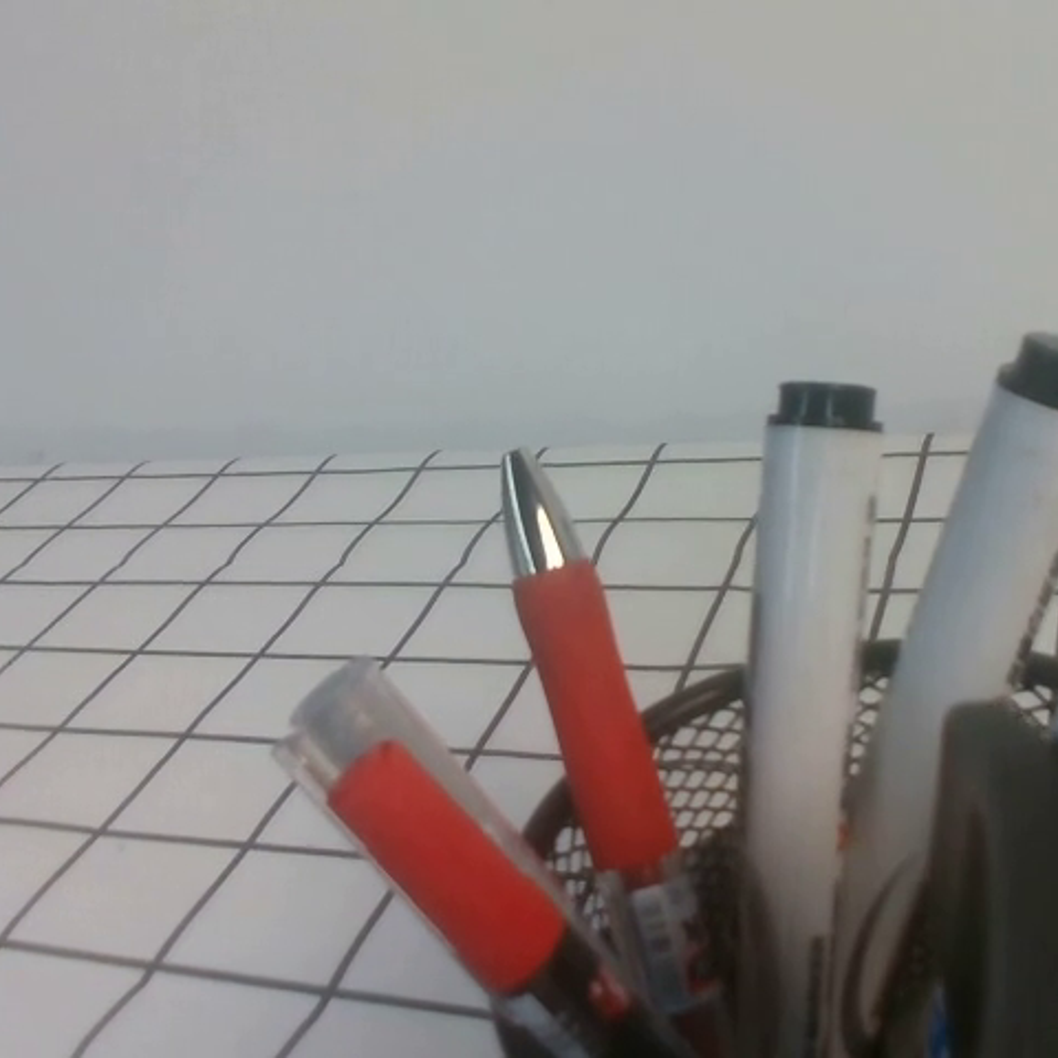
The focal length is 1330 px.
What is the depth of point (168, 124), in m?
0.478
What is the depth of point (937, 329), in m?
0.435
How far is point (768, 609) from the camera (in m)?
0.166
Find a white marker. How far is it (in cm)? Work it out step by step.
Position in the image: (823, 461)
Endpoints: (746, 714), (849, 723)
Span in pixels = √((849 − 746)² + (723 − 714)²) = 103 px
Real span ≈ 1.3 cm
Depth = focal length × real span / span in pixels = 1330 × 1.3 / 103 = 16.8 cm
